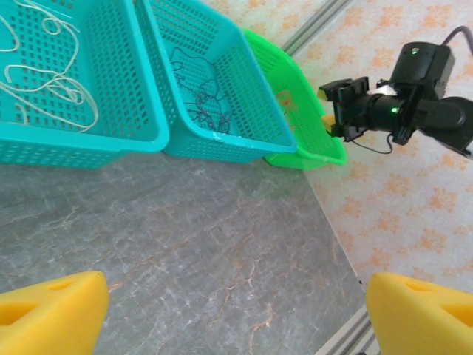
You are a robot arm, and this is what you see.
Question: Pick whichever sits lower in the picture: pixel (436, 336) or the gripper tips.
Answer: In the picture, pixel (436, 336) appears lower than the gripper tips.

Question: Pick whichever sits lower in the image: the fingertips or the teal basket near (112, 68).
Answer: In the image, the fingertips appear lower than the teal basket near (112, 68).

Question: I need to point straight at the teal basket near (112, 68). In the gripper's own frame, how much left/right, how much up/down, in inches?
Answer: Aligning the claw with the teal basket near (112, 68) in the gripper's frame takes 6.7 in left and 1.4 in up.

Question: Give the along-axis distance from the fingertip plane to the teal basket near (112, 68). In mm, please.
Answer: The remaining forward travel before the fingers are even with the teal basket near (112, 68) is 347 mm.

